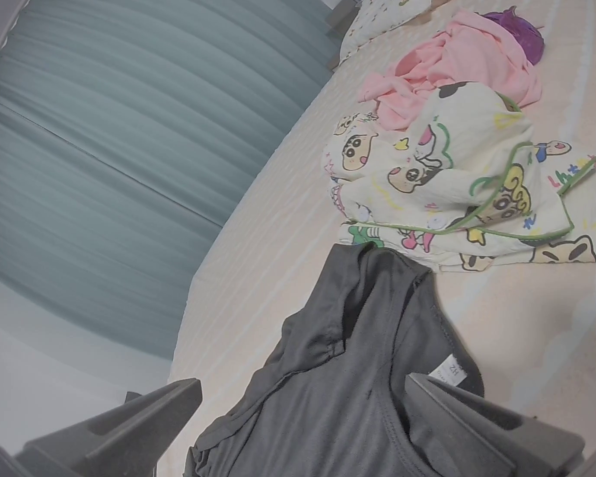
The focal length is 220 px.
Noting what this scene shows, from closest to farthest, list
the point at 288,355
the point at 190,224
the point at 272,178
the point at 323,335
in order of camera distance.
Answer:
the point at 323,335 < the point at 288,355 < the point at 272,178 < the point at 190,224

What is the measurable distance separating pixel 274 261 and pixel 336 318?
0.261 meters

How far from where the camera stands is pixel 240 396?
0.292 metres

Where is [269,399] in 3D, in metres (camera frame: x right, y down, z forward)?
(-0.035, 0.197, 0.231)

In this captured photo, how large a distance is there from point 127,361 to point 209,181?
1893mm

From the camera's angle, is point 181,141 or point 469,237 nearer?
point 469,237

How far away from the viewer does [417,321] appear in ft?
0.516

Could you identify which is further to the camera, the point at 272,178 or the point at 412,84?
the point at 272,178

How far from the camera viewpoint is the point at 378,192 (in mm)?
188

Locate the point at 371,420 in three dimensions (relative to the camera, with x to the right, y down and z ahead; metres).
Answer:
(0.057, 0.136, 0.131)

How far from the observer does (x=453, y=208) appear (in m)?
0.134

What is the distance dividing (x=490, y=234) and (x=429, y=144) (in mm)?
74

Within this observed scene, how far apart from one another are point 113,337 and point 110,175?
1555 mm

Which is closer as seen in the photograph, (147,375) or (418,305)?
(418,305)

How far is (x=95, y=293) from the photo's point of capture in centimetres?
148.5

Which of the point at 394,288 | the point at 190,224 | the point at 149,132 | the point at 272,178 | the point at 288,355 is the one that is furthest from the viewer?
the point at 190,224

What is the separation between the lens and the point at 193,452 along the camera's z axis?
0.270m

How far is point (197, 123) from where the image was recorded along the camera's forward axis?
4.231 ft

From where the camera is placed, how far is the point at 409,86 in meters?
0.219

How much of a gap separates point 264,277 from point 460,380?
37.1cm

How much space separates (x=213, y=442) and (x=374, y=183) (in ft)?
1.404

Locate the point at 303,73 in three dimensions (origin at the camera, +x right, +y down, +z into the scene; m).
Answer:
(0.037, -1.094, 1.327)

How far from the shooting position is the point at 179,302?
1753 millimetres
